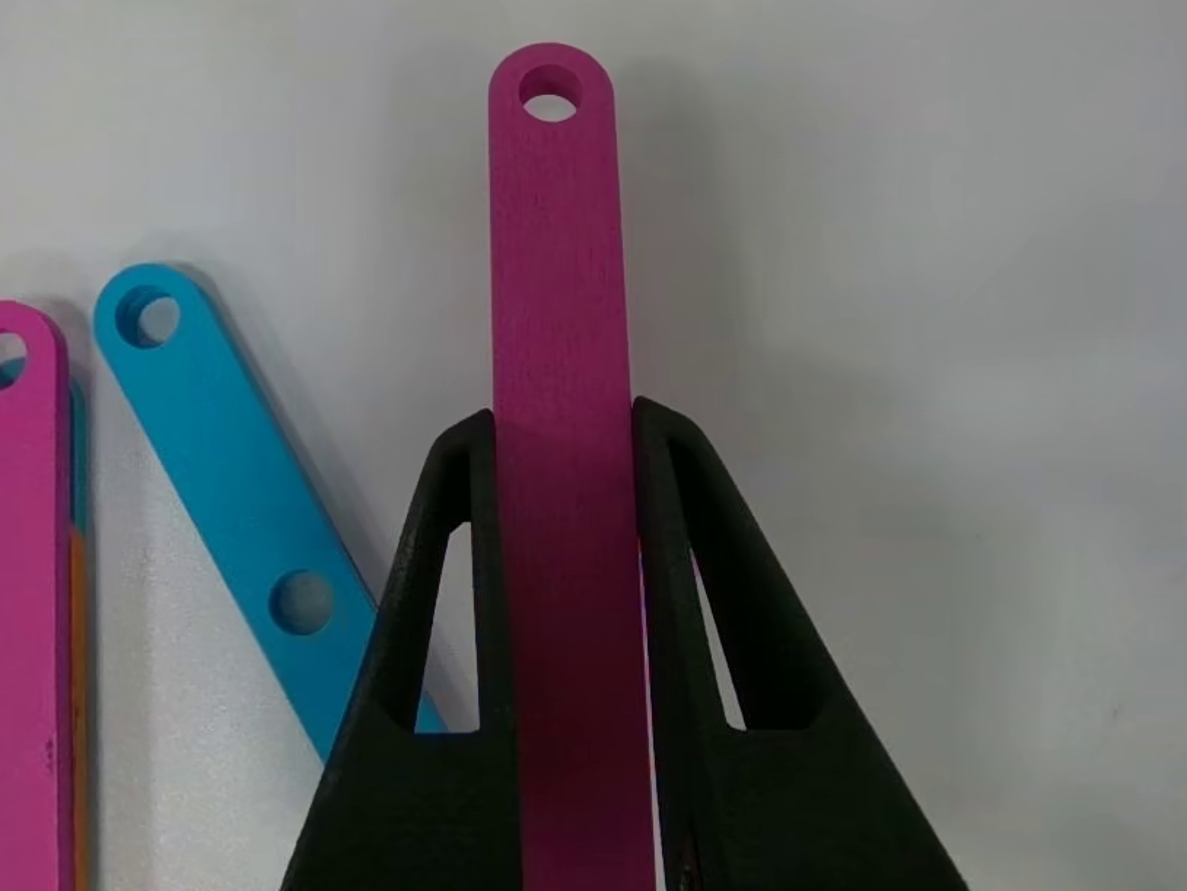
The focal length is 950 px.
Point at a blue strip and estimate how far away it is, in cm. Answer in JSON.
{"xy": [187, 384], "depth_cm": 14.6}
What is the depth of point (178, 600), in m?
0.150
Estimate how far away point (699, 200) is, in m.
0.150
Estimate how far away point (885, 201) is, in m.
0.148
